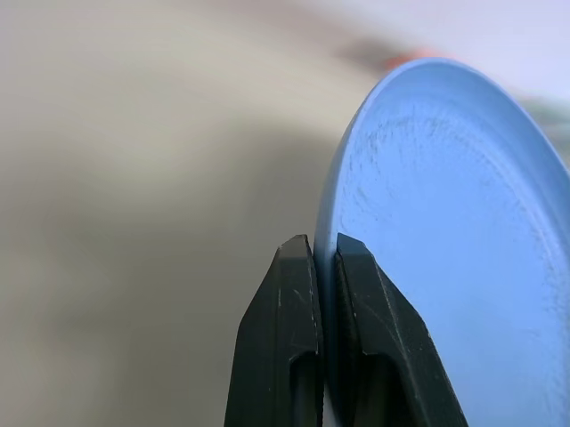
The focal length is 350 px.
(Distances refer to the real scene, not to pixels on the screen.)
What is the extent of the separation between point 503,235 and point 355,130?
0.411 feet

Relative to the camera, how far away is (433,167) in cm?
15.7

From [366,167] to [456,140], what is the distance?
0.233 feet

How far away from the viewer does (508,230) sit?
0.604ft

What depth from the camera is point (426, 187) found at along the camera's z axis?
0.150 meters

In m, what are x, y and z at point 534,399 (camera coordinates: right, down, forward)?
(0.110, 0.081, 0.152)

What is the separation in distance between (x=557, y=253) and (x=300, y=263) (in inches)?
7.76

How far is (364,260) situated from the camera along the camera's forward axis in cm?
7.7

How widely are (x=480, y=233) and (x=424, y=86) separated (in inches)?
2.96

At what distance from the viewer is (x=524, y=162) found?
0.197m

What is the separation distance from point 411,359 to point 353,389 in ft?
0.041

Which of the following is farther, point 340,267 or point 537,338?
point 537,338

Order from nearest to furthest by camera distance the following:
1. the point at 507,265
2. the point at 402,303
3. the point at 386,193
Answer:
the point at 402,303 → the point at 386,193 → the point at 507,265

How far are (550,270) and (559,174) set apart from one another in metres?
0.055

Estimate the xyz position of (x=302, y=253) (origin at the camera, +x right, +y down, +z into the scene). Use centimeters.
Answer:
(0.4, 0.9, 7.9)

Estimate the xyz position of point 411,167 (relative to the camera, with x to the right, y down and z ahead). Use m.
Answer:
(0.053, -0.020, 0.147)

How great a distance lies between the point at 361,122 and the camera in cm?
10.8

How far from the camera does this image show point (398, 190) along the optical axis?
13.9cm

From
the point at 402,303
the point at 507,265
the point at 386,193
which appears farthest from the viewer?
the point at 507,265

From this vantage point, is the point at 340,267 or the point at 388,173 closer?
the point at 340,267

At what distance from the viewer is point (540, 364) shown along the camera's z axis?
163mm

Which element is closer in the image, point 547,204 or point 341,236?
point 341,236

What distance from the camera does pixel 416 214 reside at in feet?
0.462
